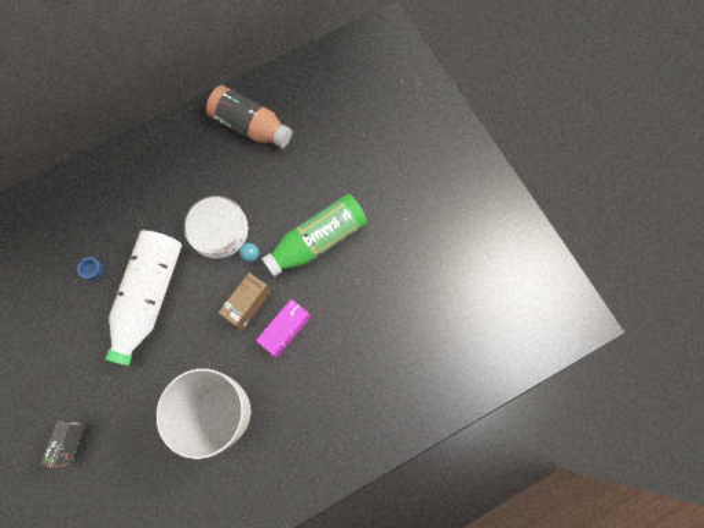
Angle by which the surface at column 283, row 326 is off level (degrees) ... 1 deg
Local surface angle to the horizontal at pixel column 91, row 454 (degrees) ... 0 deg
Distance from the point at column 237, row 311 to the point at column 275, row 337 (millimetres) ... 61 mm
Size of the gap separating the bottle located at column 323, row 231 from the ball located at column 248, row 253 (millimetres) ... 12 mm
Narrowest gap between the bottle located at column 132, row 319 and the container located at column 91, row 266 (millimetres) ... 49 mm
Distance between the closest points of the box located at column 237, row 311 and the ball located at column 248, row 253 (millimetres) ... 23 mm
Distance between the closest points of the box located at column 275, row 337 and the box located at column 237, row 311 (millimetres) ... 31 mm
